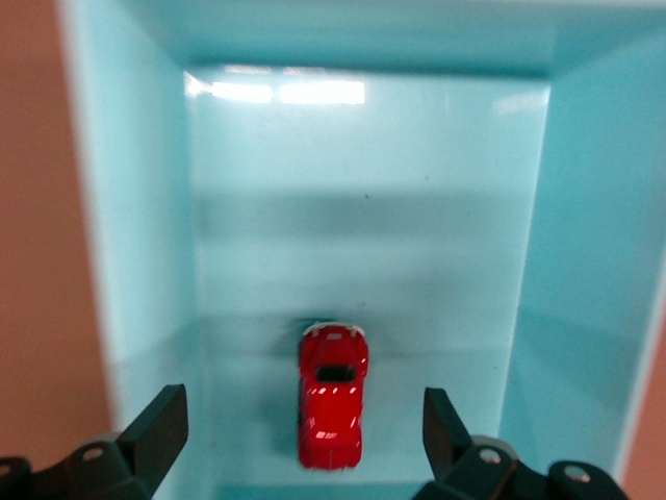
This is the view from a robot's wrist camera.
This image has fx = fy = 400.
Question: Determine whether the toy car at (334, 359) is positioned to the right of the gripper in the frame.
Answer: yes

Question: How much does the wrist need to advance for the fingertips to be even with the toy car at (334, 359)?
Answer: 7 centimetres in the pointing direction.

